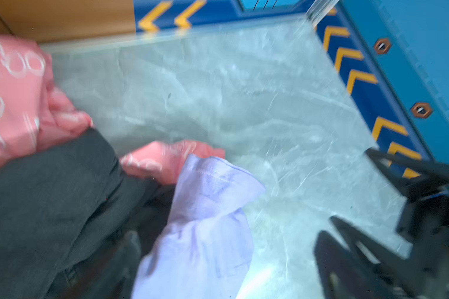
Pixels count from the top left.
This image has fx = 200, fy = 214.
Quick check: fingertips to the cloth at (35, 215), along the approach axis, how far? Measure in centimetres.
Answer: 9.2 centimetres.
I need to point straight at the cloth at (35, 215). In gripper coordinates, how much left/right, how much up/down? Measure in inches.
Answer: 8.1 inches to the left, 3.3 inches down.
